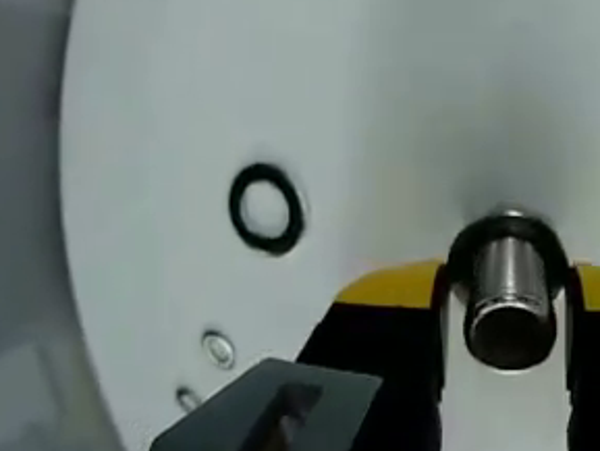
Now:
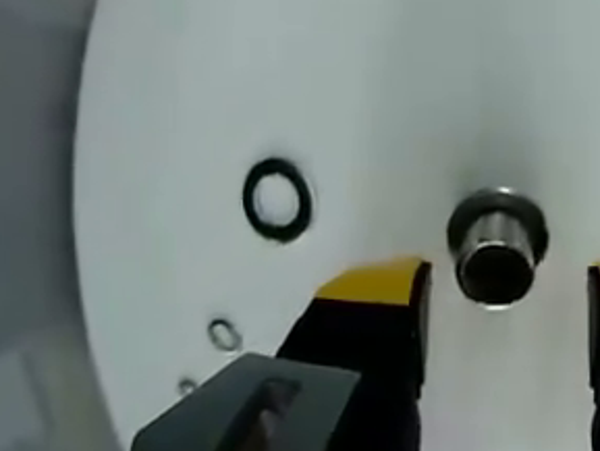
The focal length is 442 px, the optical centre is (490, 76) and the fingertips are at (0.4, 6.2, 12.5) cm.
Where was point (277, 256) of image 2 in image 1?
[268, 269]
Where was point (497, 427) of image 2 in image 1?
[502, 435]
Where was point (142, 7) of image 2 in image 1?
out of view
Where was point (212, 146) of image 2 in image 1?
[196, 149]
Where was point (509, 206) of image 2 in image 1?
[523, 232]
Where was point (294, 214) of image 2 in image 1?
[284, 226]
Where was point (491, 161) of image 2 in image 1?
[493, 170]
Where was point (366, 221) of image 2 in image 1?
[362, 233]
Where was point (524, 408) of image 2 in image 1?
[528, 418]
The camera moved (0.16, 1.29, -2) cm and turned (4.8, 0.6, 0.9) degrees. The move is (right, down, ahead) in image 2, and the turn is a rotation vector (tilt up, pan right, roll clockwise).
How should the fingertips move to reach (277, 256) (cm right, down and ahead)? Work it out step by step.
Same point in image 1: (268, 269)
Lens distortion: large, but it mostly cancels out here
Without the rotation = (268, 269) rotated by (-4.8, -0.6, -0.9) degrees = (256, 320)
Shift in y = 320 - 256 = 64 px
Pixels from centre = 320 - 76 = 244 px
Depth = (focal length · move down - pixels from centre · move ahead) / shift = (442 · 1.29 - 244 · (-2)) / 64 = (570.18 - (-488)) / 64 = 1058.18 / 64 = 16.5 cm
Right of the camera ≈ -9.3 cm
Down from the camera ≈ 7.9 cm
Offset = (right, down, depth) - fingertips = (-9.3, 7.9, 16.5) - (0.4, 6.2, 12.5) = (-9.7, 1.7, 4.0) cm
Would the fingertips close on that exact spot? no
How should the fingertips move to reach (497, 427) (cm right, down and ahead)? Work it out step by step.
Same point in image 1: (502, 435)
Lens distortion: too large to triangulate
Estimated depth ≈ 14.2 cm
Right of the camera ≈ 0.3 cm
Down from the camera ≈ 14.7 cm
Offset = (right, down, depth) - fingertips = (0.3, 14.7, 14.2) - (0.4, 6.2, 12.5) = (-0.1, 8.5, 1.7) cm
Would the fingertips close on that exact spot? no
